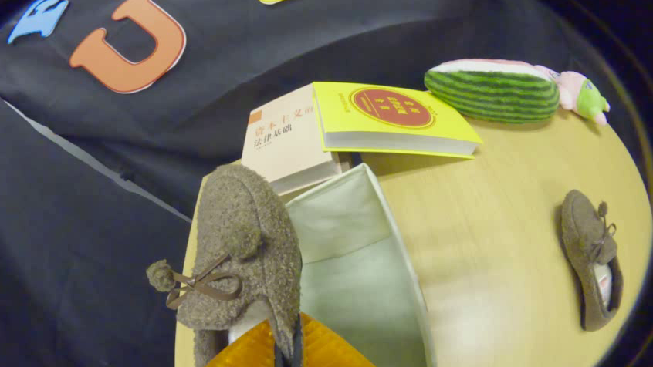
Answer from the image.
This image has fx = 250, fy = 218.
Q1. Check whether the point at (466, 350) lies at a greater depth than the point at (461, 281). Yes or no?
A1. No.

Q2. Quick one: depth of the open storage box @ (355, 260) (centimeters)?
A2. Looking through the camera, the open storage box @ (355, 260) is about 34.6 cm away.

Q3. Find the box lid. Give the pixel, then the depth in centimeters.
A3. No box lid in view, so I can't say.

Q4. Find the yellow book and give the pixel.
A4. (394, 117)

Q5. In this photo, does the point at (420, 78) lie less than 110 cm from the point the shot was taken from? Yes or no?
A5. Yes.

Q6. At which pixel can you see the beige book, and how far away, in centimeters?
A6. (282, 140), 40.1 cm

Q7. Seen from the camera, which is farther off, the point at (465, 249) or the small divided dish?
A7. I can't spot any small divided dish.

